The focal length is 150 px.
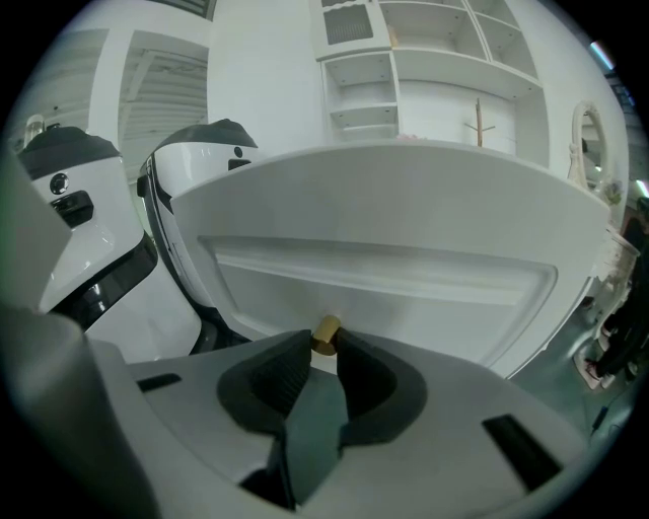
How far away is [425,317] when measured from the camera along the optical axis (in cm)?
9.1

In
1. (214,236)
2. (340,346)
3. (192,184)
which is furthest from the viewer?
(192,184)

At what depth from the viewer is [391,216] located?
0.071 meters

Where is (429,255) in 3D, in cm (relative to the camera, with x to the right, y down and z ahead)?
(6.0, -0.1, 7.7)

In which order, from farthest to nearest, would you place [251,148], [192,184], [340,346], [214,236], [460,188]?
1. [251,148]
2. [192,184]
3. [214,236]
4. [340,346]
5. [460,188]

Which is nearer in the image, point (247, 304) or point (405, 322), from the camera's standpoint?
point (405, 322)

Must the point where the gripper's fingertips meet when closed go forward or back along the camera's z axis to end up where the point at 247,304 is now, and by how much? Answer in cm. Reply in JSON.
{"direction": "forward", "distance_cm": 3.9}

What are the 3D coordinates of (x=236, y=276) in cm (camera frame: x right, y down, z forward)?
(-8.3, 1.7, 13.3)

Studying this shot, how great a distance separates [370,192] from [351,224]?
0.020 meters

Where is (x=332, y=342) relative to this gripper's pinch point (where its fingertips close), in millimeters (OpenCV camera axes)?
(13, 7, -6)

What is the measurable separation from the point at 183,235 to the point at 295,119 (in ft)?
3.163

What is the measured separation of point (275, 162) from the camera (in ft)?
0.257

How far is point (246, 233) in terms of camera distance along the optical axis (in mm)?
107

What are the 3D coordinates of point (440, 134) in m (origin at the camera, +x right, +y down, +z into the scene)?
(0.555, -0.590, 0.502)

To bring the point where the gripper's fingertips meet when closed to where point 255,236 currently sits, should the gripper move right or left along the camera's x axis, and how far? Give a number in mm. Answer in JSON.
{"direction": "left", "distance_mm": 44}

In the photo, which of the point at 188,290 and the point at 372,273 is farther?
the point at 188,290

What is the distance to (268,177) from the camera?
8.4cm

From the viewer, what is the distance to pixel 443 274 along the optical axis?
0.078 metres

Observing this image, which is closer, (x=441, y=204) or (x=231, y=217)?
(x=441, y=204)

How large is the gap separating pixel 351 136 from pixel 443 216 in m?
0.867

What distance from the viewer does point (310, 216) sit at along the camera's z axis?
0.286 feet

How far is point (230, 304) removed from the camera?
0.158m

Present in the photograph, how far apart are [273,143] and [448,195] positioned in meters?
1.095

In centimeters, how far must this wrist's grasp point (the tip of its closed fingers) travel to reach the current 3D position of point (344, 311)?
2.6

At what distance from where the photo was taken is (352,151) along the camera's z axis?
0.207 ft

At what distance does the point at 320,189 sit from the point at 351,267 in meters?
0.051

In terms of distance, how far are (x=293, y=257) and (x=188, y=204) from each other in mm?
123
